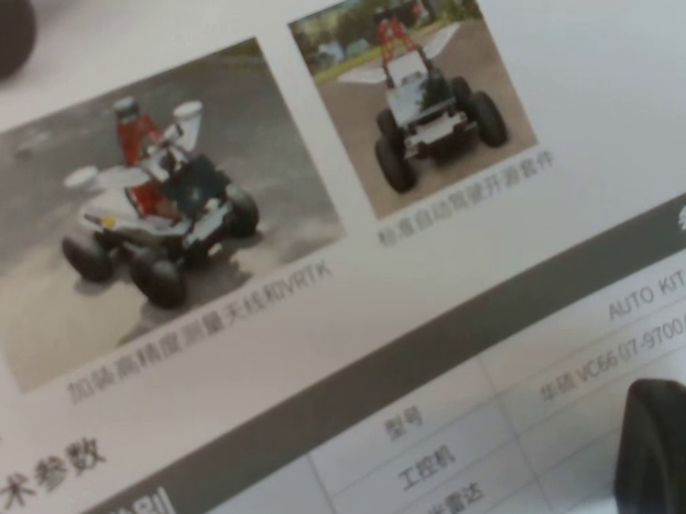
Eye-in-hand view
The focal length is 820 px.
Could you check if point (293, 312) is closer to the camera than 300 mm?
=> yes
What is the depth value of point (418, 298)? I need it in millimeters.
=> Its depth is about 119 mm.
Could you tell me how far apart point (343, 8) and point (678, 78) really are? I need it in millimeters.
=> About 53 mm.
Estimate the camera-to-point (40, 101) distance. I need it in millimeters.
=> The depth is 114 mm.
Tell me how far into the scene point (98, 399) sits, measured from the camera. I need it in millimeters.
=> Close to 112 mm.
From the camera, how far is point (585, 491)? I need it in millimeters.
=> About 121 mm from the camera.
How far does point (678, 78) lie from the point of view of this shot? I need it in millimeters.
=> Roughly 127 mm.
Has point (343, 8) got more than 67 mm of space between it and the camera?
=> yes
